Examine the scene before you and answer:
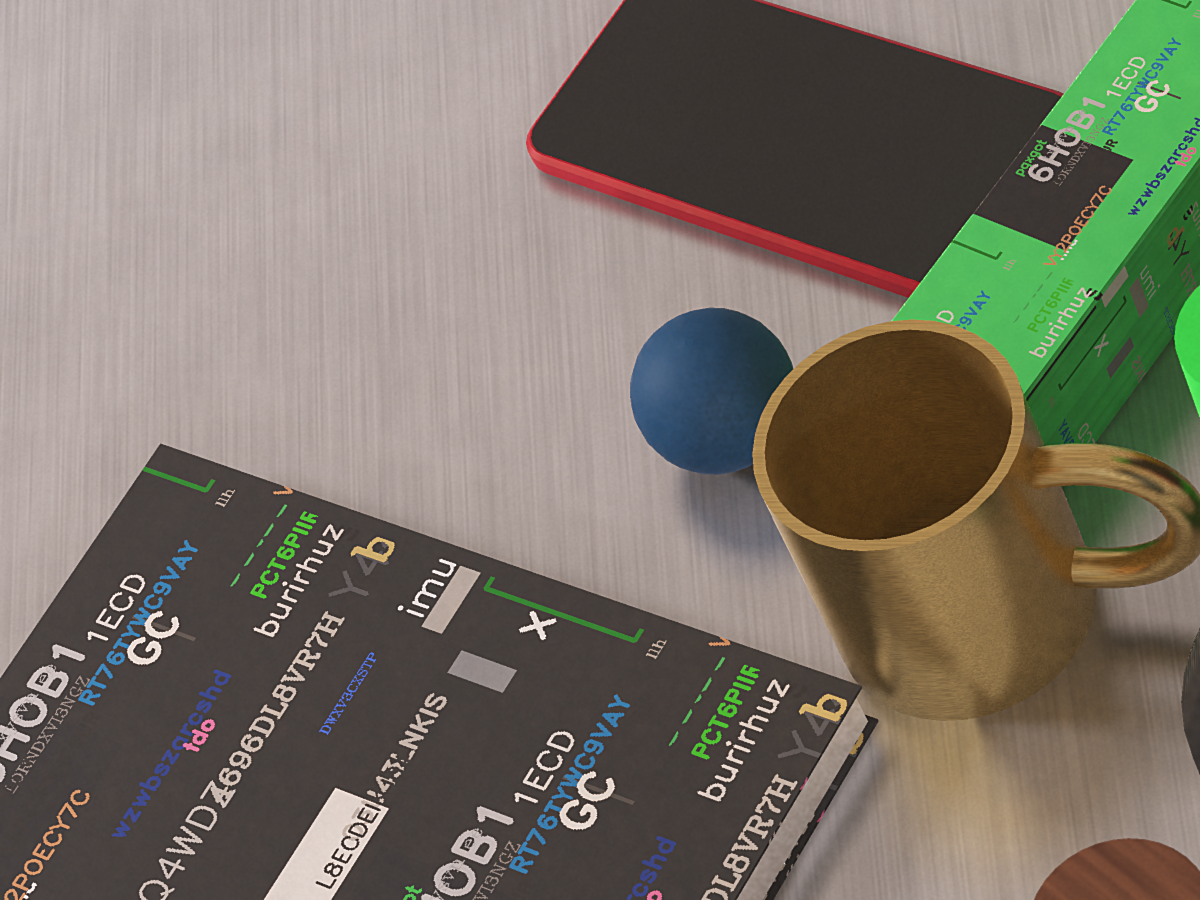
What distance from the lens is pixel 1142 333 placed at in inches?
45.66

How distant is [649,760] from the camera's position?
1128 millimetres

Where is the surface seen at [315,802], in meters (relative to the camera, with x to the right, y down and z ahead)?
(-0.071, 0.088, 1.152)

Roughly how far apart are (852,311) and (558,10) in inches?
5.99

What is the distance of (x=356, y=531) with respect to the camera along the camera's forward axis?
47.17 inches

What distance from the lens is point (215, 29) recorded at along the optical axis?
1345 mm

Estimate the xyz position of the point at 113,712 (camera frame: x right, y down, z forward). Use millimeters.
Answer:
(-125, 68, 1188)

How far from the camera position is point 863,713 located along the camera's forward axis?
1.130 meters

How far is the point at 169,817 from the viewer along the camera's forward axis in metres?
1.163

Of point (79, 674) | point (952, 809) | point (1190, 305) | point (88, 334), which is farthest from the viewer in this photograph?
point (88, 334)

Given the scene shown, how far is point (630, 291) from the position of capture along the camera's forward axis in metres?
1.238

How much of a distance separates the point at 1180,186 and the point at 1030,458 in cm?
10.5

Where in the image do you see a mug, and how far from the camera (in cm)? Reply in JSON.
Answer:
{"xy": [974, 572], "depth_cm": 108.1}

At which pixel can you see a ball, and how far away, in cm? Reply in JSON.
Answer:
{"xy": [706, 388], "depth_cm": 116.1}

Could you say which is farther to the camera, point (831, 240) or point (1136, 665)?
point (831, 240)

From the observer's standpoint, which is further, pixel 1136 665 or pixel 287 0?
pixel 287 0

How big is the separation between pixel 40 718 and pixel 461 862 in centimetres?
13.4

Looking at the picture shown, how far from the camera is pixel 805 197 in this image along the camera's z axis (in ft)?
4.027

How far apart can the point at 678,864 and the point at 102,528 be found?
0.207 metres
